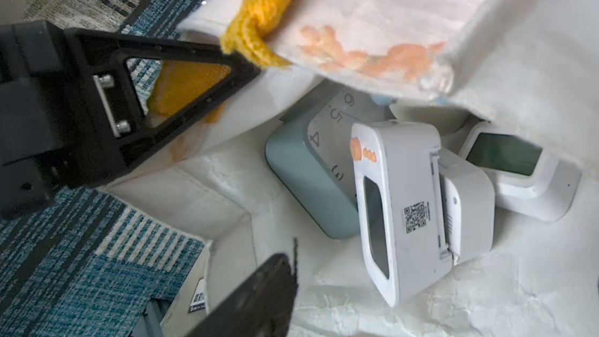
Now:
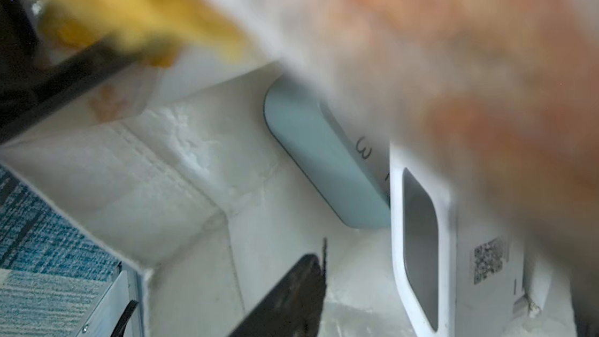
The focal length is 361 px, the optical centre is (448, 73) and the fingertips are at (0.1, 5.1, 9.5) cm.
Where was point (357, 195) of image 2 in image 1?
[334, 205]
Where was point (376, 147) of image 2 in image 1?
[346, 172]
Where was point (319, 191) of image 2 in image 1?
[307, 208]
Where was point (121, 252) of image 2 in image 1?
[191, 233]
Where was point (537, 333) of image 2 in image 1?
[463, 280]
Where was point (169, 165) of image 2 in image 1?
[211, 188]
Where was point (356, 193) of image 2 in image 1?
[333, 203]
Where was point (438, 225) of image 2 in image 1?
[382, 198]
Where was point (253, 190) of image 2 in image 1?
[265, 202]
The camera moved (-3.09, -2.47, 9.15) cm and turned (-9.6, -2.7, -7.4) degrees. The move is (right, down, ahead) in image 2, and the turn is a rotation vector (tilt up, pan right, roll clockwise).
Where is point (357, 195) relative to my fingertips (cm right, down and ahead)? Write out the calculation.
In image 1: (334, 205)
Lens distortion: small
Without the rotation = (334, 205) rotated by (9.6, 2.7, 7.4) degrees = (345, 125)
Disparity in y = 125 - 195 = -70 px
Pixels from centre = 125 - 73 = 52 px
Depth = (focal length · move down - pixels from centre · move ahead) / disparity = (361 · (-2.47) - 52 · 9.15) / (-70) = (-891.67 - 475.8) / (-70) = -1367.47 / (-70) = 19.5 cm
Right of the camera ≈ -4.9 cm
Down from the camera ≈ 6.2 cm
From the fingertips = (right, down, depth) - fingertips = (-4.9, 6.2, 19.5) - (0.1, 5.1, 9.5) = (-5.0, 1.1, 10.0) cm
Between the fingers? no
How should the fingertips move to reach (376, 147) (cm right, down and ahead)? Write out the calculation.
In image 1: (346, 172)
Lens distortion: small, but non-square pixels can throw off triangulation
Estimated depth ≈ 17.4 cm
Right of the camera ≈ -3.5 cm
Down from the camera ≈ 3.3 cm
From the fingertips = (right, down, depth) - fingertips = (-3.5, 3.3, 17.4) - (0.1, 5.1, 9.5) = (-3.6, -1.8, 7.9) cm
Between the fingers? no
